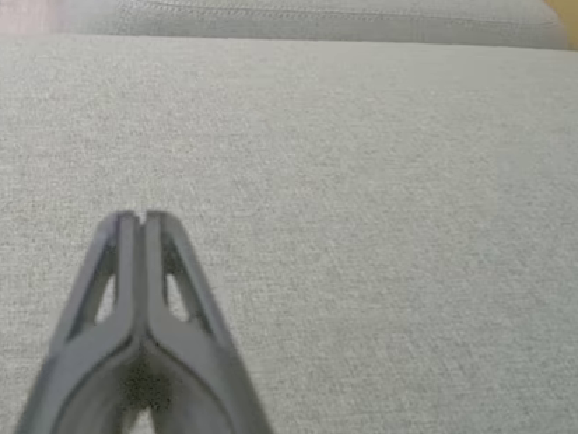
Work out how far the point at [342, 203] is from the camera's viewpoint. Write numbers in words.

three hundred thirty-one millimetres

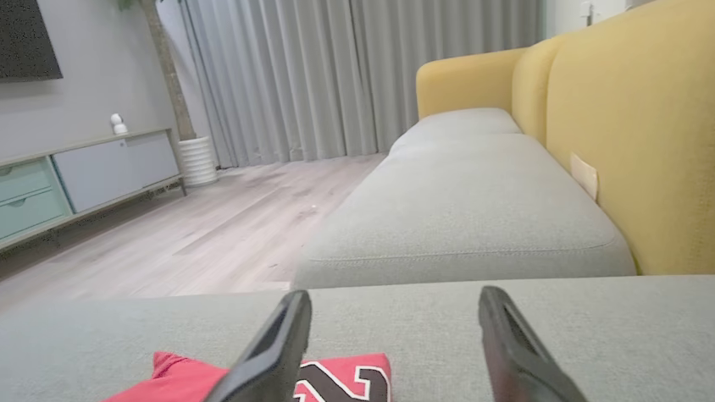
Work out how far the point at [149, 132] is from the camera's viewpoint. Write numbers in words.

two thousand nine hundred thirty-six millimetres

